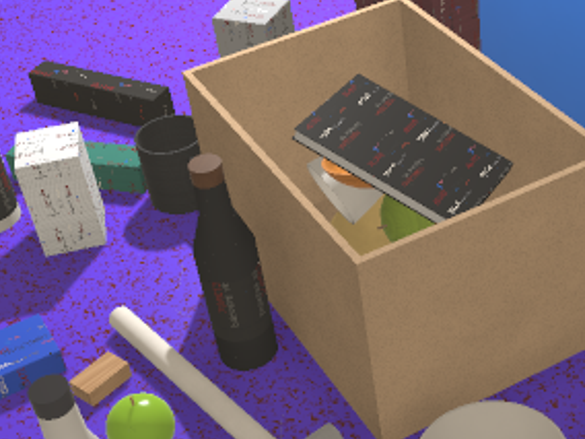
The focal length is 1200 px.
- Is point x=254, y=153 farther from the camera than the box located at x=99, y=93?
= Nope.
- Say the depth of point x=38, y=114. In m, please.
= 1.663
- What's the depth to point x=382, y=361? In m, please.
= 1.031
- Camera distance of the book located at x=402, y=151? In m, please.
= 1.124
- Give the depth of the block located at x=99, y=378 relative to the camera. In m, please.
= 1.198
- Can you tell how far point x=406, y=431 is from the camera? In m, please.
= 1.094
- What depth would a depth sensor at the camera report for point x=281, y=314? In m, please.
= 1.255
